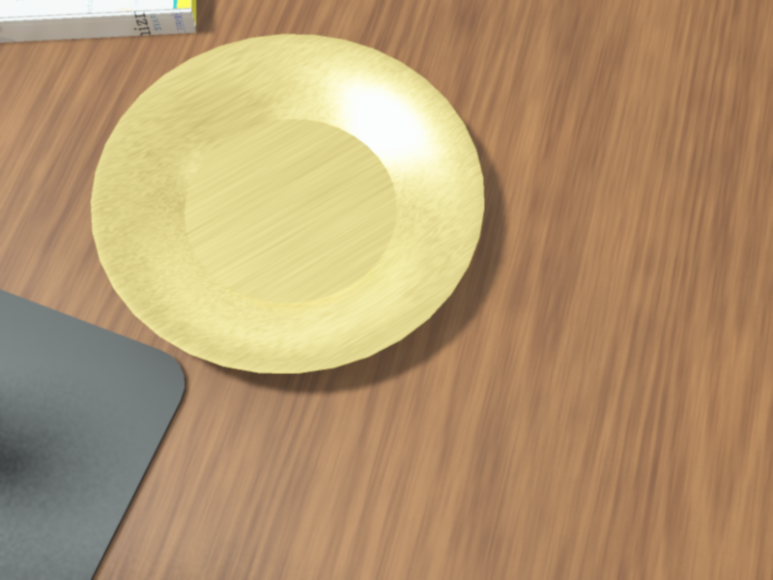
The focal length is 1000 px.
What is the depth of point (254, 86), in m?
0.393
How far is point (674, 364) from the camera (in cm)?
35.7
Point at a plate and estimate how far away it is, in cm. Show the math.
Pixel: (287, 203)
Edge pixels: (91, 203), (483, 203)
Size in pixels = 483 - 91 = 392 px
True size ~ 14.2 cm
Depth = focal length * true size / size in pixels = 1000 * 14.2 / 392 = 36.2 cm
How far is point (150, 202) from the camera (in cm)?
37.0
